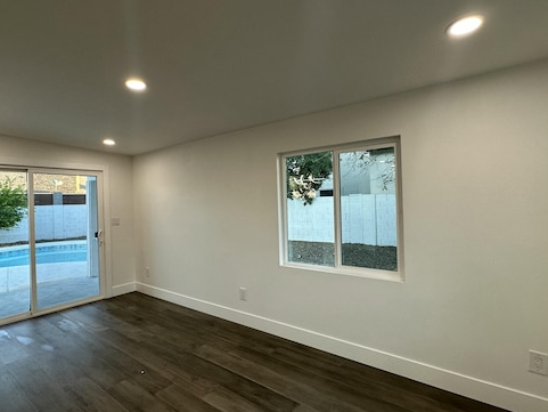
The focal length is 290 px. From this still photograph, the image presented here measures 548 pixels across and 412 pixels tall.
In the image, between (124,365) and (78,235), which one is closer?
(124,365)

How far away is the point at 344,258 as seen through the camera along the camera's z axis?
2.93m

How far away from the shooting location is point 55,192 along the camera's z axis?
392cm

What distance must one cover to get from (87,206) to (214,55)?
3746 millimetres

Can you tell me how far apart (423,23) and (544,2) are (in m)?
0.50

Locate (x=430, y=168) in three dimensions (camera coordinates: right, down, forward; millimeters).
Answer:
(1228, -303, 2420)

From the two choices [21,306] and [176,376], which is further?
[21,306]

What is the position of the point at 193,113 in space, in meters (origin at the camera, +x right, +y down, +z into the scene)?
(-0.82, -0.93, 2.81)

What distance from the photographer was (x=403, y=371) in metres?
2.55

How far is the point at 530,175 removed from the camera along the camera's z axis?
2.10m

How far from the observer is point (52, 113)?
104 inches

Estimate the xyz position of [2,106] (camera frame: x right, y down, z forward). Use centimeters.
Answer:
(-248, -91, 241)

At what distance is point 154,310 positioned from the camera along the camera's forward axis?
3.93 metres

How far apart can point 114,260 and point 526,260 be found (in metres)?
4.98

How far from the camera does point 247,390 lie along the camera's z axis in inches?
90.3

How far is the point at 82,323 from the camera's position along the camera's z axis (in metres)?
3.46

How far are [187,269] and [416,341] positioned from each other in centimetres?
290

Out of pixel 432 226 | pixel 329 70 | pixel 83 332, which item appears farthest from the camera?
pixel 83 332

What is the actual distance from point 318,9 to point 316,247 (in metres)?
2.20

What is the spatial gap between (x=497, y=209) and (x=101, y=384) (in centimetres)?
333

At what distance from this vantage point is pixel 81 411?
1.98 m

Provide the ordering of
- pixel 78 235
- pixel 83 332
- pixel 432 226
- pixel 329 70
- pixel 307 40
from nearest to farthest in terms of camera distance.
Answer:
pixel 307 40 → pixel 329 70 → pixel 432 226 → pixel 83 332 → pixel 78 235

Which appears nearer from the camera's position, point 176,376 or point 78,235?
point 176,376
